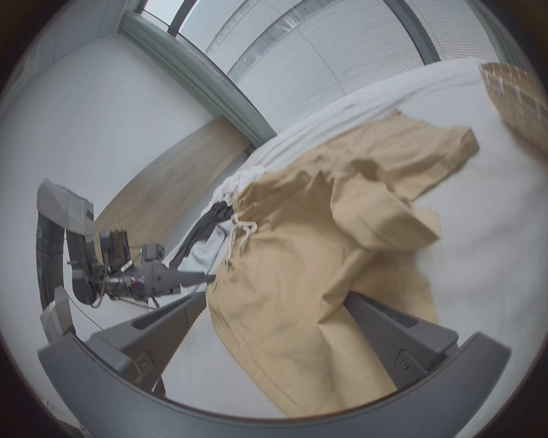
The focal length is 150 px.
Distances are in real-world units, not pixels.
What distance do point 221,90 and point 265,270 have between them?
4.583 feet

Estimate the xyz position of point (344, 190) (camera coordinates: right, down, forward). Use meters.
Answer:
(0.068, -0.028, 0.131)

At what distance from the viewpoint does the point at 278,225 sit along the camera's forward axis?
0.24m

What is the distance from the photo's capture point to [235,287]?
21.2 cm

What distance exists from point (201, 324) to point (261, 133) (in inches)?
53.49

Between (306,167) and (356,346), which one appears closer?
(356,346)

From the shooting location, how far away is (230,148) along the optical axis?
3.772 ft

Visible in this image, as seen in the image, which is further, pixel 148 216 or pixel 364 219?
pixel 148 216

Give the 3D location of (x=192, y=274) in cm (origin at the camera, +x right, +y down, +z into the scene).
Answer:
(-12.0, 8.0, 19.3)

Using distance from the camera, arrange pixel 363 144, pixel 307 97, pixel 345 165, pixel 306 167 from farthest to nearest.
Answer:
pixel 307 97 → pixel 363 144 → pixel 306 167 → pixel 345 165

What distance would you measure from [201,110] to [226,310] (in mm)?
1561

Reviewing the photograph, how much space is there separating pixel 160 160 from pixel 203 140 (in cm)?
37.8

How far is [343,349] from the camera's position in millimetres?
82

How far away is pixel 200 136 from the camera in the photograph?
3.248 ft

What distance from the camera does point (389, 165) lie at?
0.527ft

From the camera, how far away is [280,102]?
1.00 meters

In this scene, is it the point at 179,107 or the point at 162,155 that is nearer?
the point at 162,155

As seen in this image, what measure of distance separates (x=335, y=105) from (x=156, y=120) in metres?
1.24

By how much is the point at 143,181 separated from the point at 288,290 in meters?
1.02

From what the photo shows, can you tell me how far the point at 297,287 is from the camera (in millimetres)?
154

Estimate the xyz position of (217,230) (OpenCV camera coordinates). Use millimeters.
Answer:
(-153, 28, 386)

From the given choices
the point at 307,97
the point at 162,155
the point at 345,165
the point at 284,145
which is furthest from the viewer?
the point at 307,97

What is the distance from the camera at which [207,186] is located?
38.23 inches
